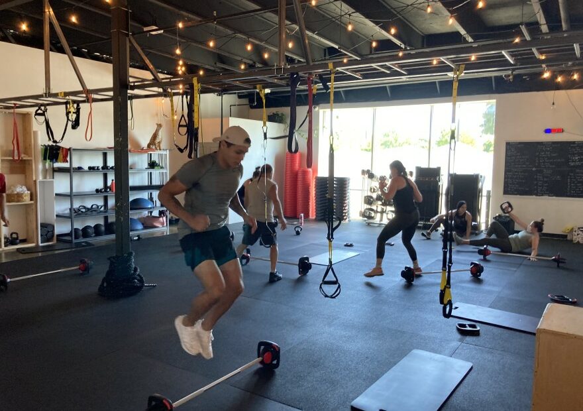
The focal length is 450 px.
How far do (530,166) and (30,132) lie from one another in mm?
9048

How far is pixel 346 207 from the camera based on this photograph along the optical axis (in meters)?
10.7

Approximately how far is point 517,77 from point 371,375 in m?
7.96

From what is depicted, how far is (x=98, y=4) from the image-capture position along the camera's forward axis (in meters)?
6.04

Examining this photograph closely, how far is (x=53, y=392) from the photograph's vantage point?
2707 millimetres

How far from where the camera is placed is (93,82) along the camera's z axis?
8117 millimetres

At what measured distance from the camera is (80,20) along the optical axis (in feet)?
21.2

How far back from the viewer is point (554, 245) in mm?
7863

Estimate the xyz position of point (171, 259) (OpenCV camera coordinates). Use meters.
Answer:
(-1.76, 0.79, 6.55)

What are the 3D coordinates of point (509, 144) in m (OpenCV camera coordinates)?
(4.38, -1.23, 8.98)

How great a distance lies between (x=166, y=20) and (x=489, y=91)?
21.1 ft

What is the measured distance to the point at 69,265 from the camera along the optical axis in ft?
20.1

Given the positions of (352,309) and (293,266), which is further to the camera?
(293,266)

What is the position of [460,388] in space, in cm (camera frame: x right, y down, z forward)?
(105, 114, 278)

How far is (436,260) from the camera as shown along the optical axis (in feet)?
22.1

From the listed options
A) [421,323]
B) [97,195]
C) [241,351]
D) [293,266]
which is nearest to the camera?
[241,351]

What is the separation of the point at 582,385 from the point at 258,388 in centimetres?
172

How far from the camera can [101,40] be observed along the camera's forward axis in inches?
307

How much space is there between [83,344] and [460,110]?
896cm

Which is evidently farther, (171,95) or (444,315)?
(171,95)

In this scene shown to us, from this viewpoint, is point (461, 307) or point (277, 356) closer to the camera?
point (277, 356)

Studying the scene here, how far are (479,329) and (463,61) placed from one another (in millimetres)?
2713

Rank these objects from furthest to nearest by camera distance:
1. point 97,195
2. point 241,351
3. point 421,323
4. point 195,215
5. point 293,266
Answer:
point 97,195 → point 293,266 → point 421,323 → point 241,351 → point 195,215
